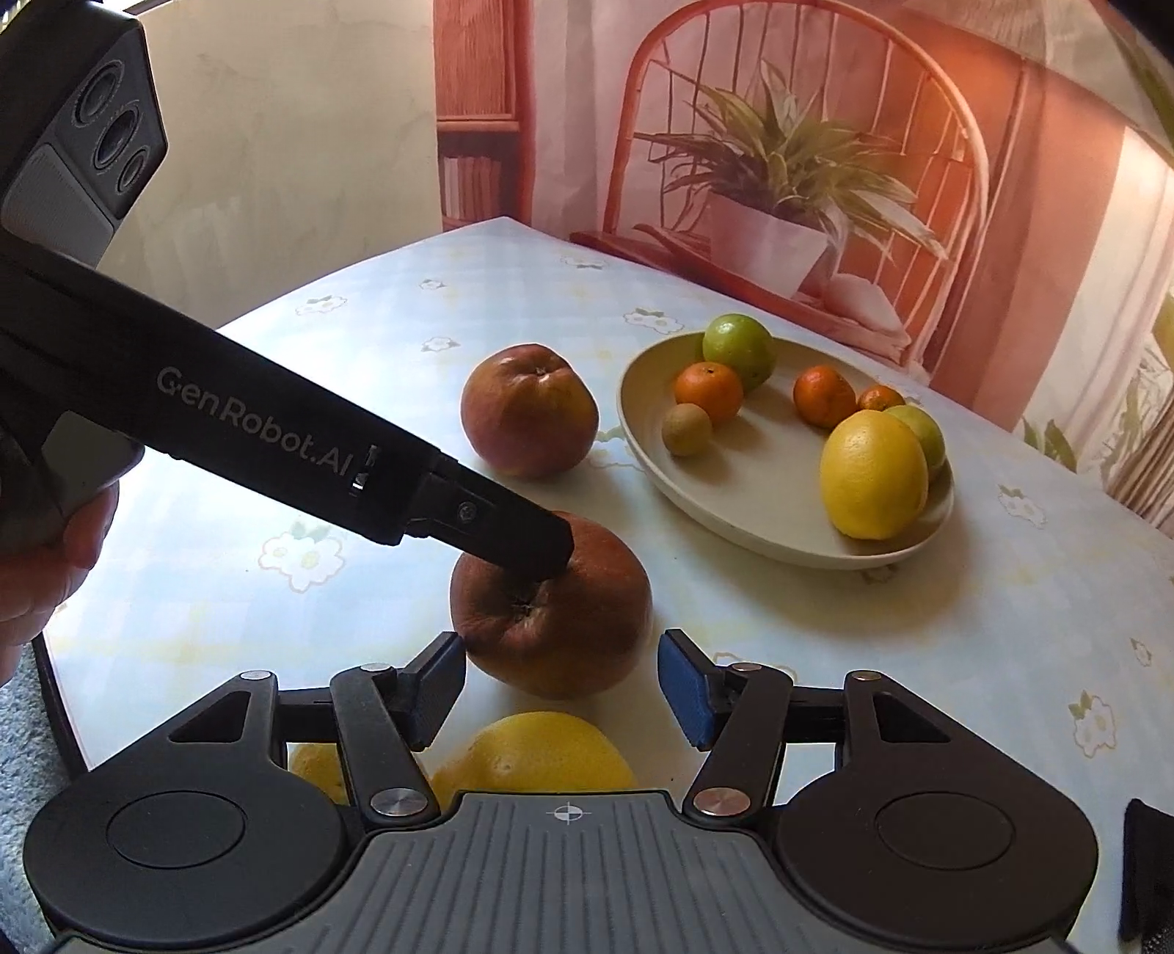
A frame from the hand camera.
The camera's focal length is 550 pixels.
### The lemon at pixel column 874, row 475 is not as close as the red apple at pixel column 527, row 412 to which side edge of the photo, left or right?
left

### To slide the lemon toward the centre of the photo, which side of it should I push, right or left?
right

### Cropping steadily from the left border, which object starts losing pixels first: the green apple at pixel column 739, row 343 or the red apple at pixel column 527, row 412?
the red apple

